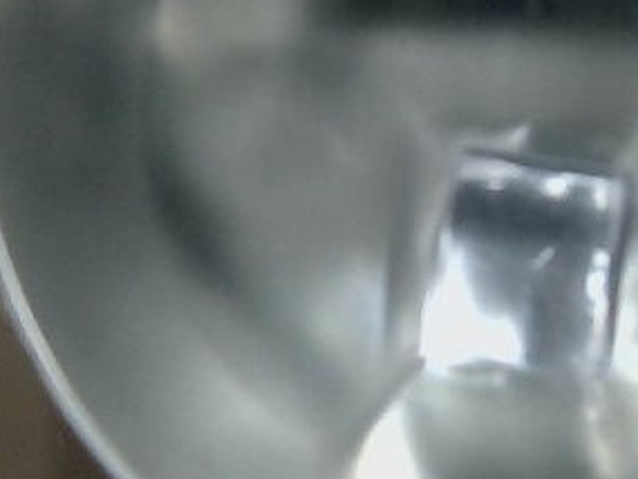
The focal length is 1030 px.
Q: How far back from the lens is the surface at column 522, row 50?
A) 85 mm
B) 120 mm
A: B
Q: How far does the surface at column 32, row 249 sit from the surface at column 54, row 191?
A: 7 mm.
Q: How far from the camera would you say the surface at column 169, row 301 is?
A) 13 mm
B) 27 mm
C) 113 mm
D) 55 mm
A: C
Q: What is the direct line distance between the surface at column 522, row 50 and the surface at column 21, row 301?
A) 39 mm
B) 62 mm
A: B
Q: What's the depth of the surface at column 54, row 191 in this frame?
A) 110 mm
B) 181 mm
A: A
